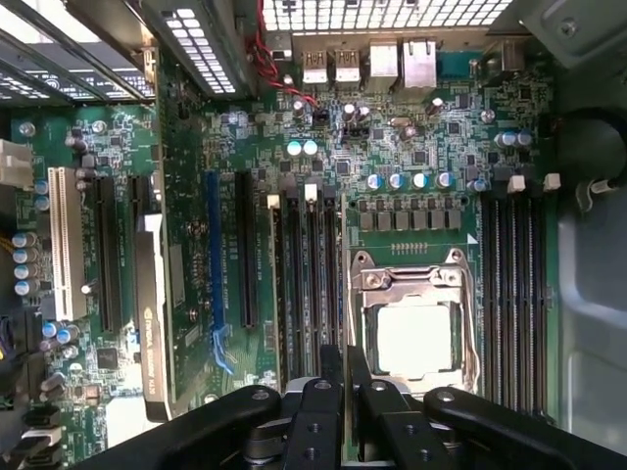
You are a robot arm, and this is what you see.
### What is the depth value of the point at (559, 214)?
The point at (559, 214) sits about 230 millimeters away.

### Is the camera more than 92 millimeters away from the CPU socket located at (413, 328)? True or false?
True

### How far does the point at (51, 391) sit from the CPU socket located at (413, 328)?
I get 214 millimeters.

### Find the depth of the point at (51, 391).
Depth: 221 millimeters.

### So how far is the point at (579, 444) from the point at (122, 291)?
225 millimeters

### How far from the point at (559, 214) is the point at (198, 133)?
roughly 214 millimeters

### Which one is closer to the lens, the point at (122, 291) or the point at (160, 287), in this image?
It looks like the point at (160, 287) is nearer.

